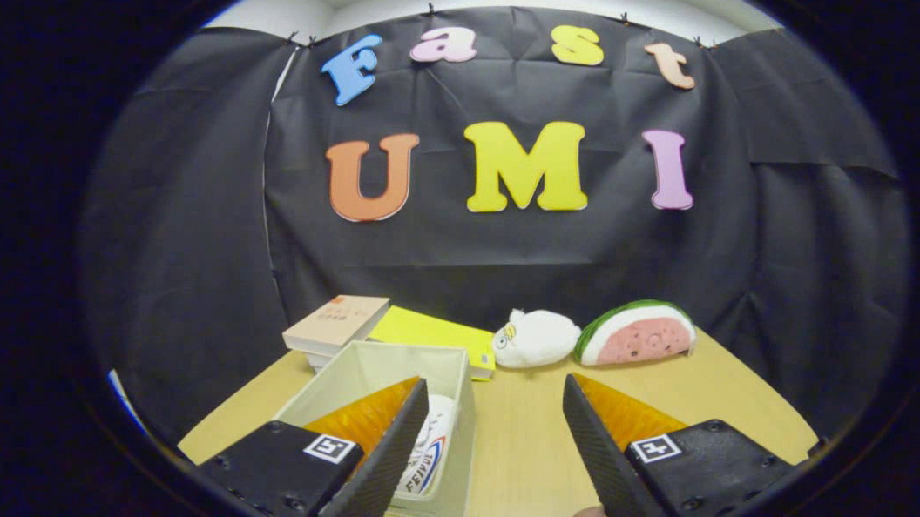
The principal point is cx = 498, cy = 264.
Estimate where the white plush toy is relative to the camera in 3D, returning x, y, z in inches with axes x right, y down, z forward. (2.8, 6.6, 21.0)
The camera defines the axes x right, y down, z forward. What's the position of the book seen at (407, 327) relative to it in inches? (-7.5, 5.8, 21.7)
